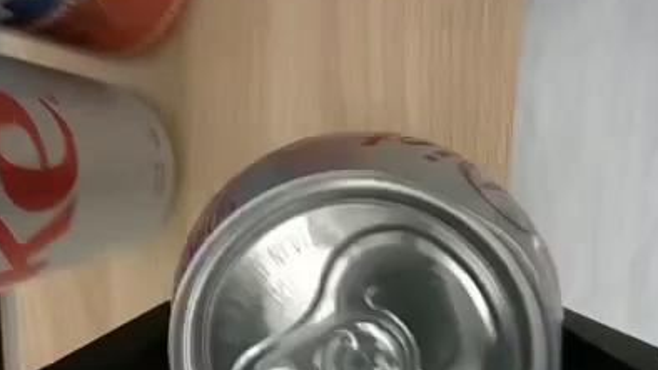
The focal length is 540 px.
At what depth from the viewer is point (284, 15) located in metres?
0.194

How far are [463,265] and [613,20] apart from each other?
0.596ft

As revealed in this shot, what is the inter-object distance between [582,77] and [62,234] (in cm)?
19.7

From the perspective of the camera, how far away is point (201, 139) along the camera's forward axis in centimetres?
20.1

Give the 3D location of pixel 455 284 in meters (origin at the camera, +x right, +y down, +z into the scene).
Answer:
(0.019, 0.015, 0.081)

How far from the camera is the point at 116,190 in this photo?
149mm

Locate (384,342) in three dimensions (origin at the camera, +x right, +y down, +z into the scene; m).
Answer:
(0.008, 0.024, 0.082)

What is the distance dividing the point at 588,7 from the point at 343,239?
18.7cm

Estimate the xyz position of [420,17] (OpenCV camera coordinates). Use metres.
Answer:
(0.030, -0.056, 0.188)

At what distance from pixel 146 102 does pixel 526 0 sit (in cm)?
15.4

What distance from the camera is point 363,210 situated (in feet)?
0.270

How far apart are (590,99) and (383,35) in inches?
3.64

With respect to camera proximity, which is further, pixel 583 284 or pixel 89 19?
pixel 583 284

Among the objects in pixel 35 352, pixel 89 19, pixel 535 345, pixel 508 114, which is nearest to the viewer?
pixel 535 345

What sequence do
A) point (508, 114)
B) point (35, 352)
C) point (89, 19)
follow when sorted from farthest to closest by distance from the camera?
point (35, 352), point (508, 114), point (89, 19)

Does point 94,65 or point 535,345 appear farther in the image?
point 94,65

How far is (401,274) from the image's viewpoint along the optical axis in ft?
0.268

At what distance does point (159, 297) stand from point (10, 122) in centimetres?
11.1

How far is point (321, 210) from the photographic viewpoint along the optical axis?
8.3cm

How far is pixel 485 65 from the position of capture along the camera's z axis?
186 millimetres

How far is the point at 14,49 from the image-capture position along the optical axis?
0.689 feet

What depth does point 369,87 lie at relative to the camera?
0.191 m
